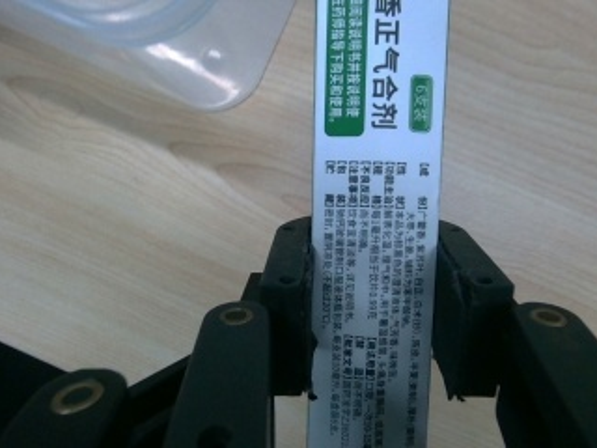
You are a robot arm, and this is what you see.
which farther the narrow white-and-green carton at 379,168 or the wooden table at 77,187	The wooden table
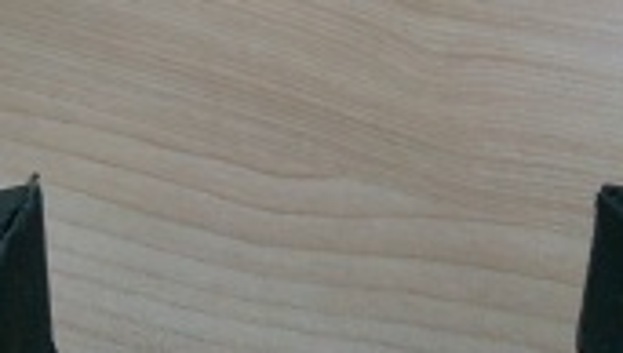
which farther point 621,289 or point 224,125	Point 224,125
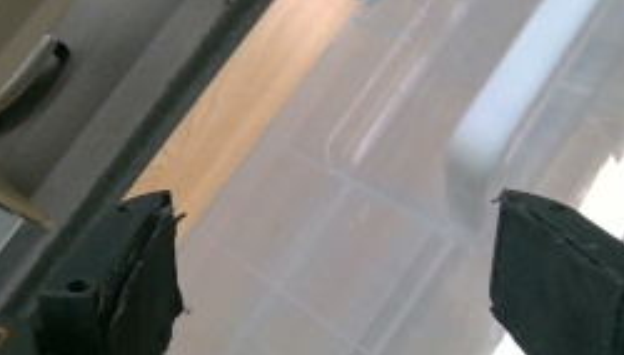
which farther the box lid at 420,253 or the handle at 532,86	The box lid
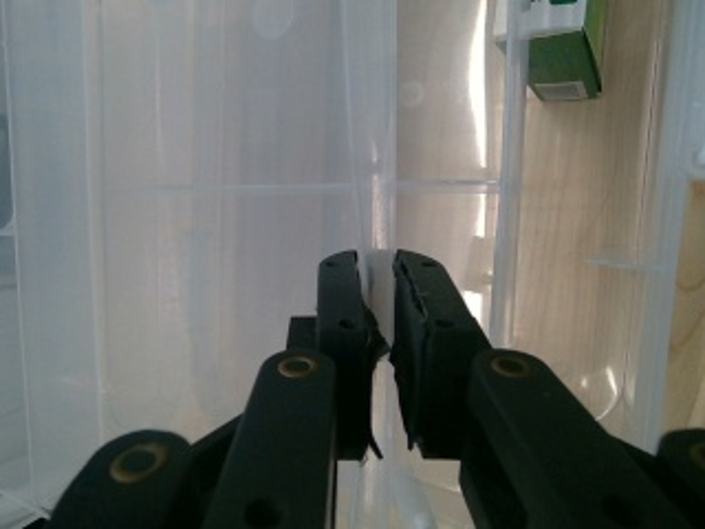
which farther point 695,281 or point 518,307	Point 518,307
